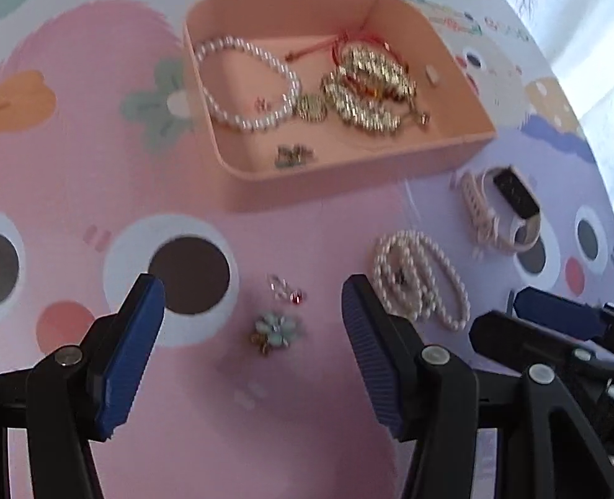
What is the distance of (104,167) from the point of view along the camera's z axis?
7.30 inches

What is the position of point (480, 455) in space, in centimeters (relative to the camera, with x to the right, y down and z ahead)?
(11.6, 14.0, 20.7)

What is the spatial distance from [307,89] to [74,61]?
0.527 ft

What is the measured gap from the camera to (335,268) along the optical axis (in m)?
0.211

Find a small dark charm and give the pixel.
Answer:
(293, 157)

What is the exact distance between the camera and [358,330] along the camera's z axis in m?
0.109

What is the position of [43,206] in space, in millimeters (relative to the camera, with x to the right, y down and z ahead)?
(-140, -18, 169)

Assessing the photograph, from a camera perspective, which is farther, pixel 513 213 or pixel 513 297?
pixel 513 213

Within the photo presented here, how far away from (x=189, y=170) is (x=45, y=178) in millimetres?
84

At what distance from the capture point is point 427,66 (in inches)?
9.76

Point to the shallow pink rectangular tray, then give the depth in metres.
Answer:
(351, 175), 0.197 metres

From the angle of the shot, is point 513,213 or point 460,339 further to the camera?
point 513,213

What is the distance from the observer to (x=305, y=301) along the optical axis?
20.1 cm

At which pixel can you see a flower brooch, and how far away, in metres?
[277,330], 0.192 metres

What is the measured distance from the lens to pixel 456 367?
0.255 ft

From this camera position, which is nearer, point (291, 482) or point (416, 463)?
point (416, 463)

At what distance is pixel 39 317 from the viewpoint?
0.155 meters

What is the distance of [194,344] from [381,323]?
0.369 ft

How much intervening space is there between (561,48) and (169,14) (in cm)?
45.4

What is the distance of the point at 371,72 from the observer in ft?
0.810
